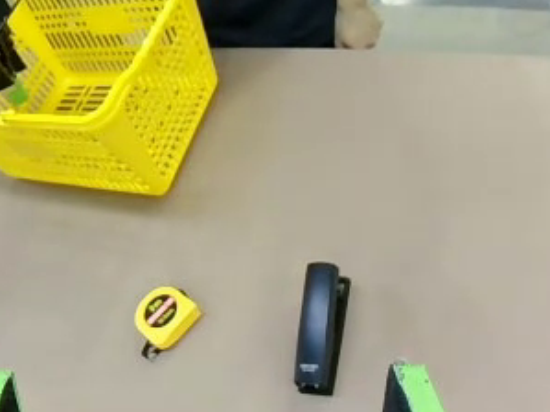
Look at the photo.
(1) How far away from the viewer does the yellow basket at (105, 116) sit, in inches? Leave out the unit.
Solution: 25.2
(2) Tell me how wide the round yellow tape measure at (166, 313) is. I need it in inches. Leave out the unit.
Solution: 2.3
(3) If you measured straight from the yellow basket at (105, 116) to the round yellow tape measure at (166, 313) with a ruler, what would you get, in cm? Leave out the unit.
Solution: 21.0
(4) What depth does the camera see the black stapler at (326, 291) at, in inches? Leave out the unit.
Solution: 23.1
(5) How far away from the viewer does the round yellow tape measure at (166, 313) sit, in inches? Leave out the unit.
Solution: 26.7
